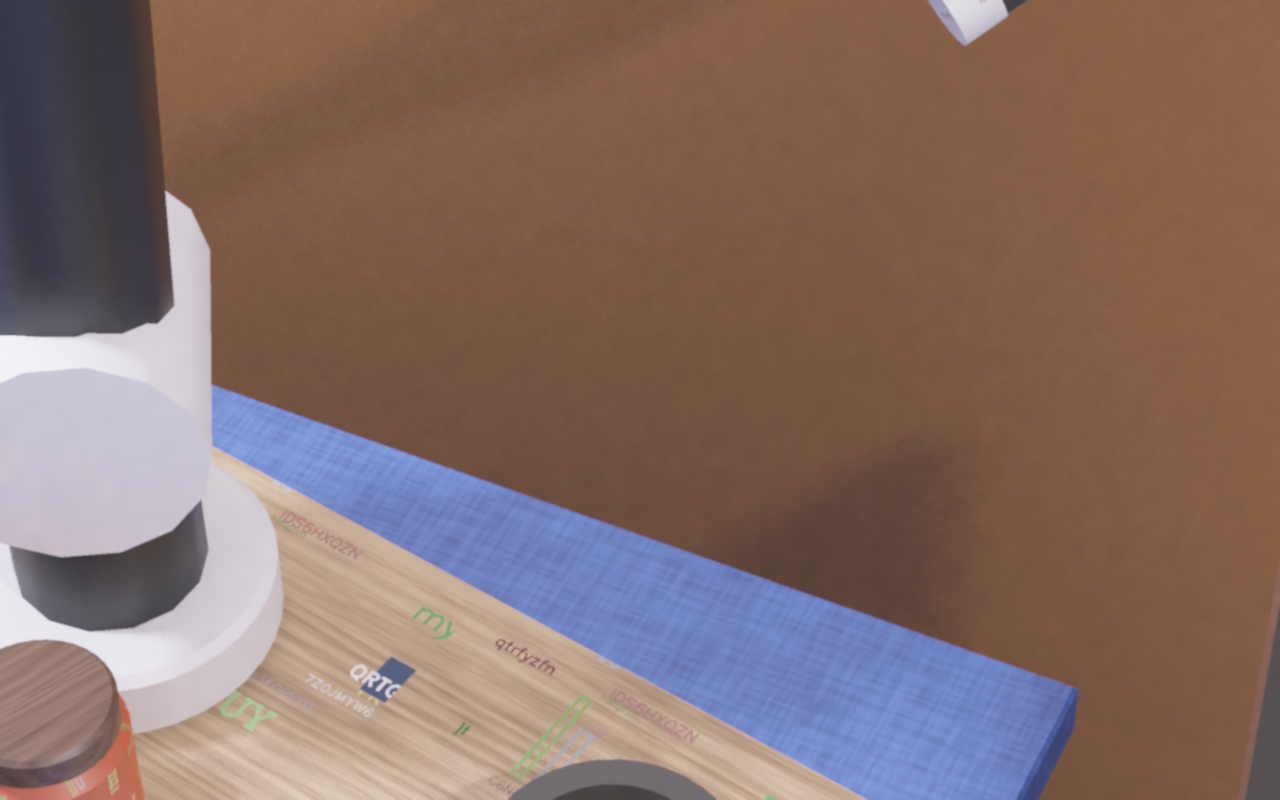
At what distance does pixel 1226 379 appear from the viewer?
1.718m

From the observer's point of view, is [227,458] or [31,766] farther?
[227,458]

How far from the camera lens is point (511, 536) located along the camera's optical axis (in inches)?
58.97

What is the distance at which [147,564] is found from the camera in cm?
139.9

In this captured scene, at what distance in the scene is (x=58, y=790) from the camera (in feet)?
4.163

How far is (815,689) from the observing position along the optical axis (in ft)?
4.720

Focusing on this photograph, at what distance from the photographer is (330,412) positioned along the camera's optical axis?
2053 mm

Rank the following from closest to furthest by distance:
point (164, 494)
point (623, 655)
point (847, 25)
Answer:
point (164, 494) < point (623, 655) < point (847, 25)

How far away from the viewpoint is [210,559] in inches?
56.83

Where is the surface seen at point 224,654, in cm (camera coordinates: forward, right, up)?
(141.7, -16.4, -10.0)

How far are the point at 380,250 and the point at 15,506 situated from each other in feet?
2.025

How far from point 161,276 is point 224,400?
0.243 metres

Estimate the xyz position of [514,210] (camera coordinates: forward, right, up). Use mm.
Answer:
(1866, -65, 98)

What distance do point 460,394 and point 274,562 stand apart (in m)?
0.549

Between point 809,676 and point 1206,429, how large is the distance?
0.380m

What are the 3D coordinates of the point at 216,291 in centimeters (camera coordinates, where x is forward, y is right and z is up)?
(202.5, -23.9, 6.1)

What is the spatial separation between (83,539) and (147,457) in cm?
5.1

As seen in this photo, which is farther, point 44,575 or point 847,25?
point 847,25

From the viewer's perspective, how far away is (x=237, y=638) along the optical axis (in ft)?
4.657

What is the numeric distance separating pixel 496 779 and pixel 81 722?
20.2cm

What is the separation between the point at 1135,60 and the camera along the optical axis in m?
1.610

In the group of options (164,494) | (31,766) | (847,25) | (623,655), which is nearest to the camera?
(31,766)
